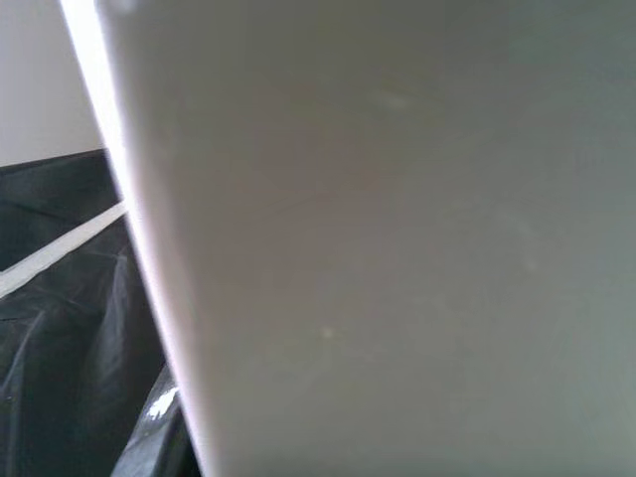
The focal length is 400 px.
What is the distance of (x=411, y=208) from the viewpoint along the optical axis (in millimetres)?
57

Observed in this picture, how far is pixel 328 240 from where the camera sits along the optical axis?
4.6 cm

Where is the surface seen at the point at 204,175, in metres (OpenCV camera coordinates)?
(-0.013, -0.006, 0.044)

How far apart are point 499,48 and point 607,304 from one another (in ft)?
0.160

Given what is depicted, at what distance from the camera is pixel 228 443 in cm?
5.8

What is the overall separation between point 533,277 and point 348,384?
0.034 metres

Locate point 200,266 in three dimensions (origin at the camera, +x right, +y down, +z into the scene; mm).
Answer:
(-14, 4, 48)

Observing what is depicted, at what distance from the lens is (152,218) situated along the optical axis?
47mm

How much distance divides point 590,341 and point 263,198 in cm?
6.1

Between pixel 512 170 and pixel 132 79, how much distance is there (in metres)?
0.055

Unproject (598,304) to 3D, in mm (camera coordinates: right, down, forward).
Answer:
(46, 12, 66)

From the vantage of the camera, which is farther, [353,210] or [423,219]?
[423,219]

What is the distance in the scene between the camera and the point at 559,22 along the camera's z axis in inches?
1.38

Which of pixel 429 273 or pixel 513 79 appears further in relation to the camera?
pixel 429 273

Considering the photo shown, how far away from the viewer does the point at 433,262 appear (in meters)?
0.072

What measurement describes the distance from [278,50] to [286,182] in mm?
13

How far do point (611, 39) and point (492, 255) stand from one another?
1.57 inches

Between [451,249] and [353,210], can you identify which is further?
[451,249]

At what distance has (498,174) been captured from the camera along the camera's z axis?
0.215 feet

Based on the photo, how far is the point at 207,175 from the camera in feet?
0.143

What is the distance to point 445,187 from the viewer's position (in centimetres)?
6.1
